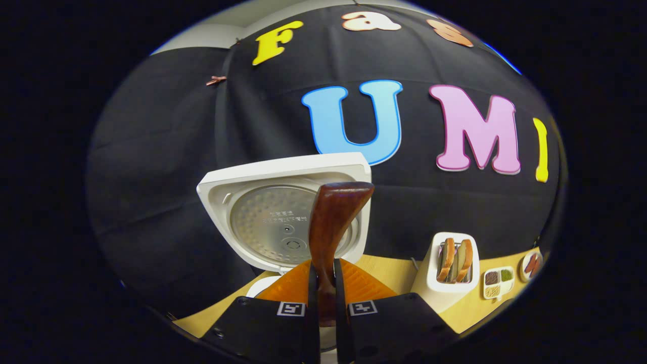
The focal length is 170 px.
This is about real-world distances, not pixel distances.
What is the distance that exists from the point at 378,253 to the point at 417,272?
0.791 feet

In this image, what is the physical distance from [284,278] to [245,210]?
0.134 meters

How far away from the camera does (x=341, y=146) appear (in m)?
0.512

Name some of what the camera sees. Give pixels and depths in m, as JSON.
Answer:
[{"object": "wooden spoon", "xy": [331, 222], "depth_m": 0.092}]

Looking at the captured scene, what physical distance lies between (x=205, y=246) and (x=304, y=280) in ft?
2.449

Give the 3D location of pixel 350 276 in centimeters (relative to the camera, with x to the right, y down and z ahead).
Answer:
(1.9, 7.7, 10.0)

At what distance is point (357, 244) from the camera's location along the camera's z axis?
0.232 m

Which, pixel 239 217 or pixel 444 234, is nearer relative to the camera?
pixel 239 217

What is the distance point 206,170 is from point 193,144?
189 mm

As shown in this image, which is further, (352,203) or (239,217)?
(239,217)

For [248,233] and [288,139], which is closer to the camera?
[248,233]

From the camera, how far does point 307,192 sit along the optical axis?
185 millimetres

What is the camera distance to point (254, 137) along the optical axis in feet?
2.006

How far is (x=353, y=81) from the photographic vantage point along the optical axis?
0.435 metres

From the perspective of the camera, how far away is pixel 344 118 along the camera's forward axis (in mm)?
481

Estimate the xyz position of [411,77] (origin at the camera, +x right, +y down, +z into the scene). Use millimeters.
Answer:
(275, -383, 335)

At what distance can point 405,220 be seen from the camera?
49.6cm

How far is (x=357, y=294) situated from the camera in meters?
0.075
